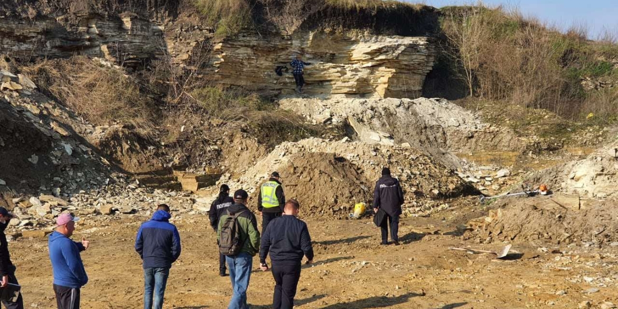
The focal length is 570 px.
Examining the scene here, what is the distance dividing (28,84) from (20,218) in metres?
7.21

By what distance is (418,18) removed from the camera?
30.2 m

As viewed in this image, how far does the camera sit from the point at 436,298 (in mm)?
7609

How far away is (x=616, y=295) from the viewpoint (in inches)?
287

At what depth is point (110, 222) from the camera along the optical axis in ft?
45.9

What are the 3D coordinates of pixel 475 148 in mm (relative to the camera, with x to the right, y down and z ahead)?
(7169, -273, 24469)

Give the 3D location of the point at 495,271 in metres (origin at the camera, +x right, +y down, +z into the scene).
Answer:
(2.93, 1.83, 8.92)

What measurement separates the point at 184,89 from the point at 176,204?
7968mm

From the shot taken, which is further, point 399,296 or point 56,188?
point 56,188

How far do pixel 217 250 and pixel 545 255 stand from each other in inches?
237

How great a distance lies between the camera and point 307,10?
2630 centimetres

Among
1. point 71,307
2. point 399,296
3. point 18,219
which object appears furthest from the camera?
point 18,219

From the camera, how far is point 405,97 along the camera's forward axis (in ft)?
90.6

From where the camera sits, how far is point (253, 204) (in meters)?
15.1

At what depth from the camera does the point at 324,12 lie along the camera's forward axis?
26.7 m

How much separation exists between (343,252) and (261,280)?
2483 mm

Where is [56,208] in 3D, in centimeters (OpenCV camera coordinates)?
(-650, 139, 1462)

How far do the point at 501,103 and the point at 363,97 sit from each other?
6.65 m

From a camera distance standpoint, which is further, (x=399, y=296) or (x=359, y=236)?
(x=359, y=236)

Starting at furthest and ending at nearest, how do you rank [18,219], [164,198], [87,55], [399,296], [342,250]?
[87,55]
[164,198]
[18,219]
[342,250]
[399,296]

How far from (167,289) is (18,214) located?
757 cm

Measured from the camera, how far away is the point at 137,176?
59.0 feet
